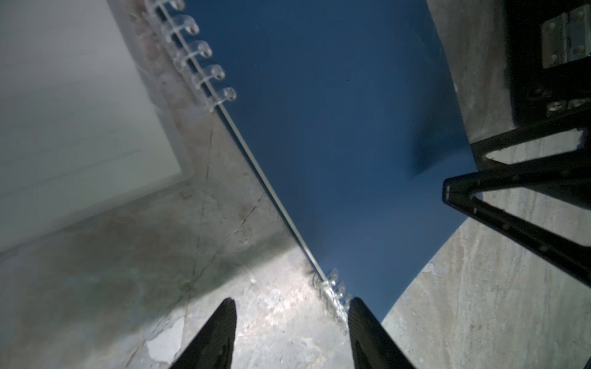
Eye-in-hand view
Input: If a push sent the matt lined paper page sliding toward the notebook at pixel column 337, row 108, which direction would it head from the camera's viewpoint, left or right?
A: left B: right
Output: B
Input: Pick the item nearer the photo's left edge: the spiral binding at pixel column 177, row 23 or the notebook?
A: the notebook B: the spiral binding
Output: B
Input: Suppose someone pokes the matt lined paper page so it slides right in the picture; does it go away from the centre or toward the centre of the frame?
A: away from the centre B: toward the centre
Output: B
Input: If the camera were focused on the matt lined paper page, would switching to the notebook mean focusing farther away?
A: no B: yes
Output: B
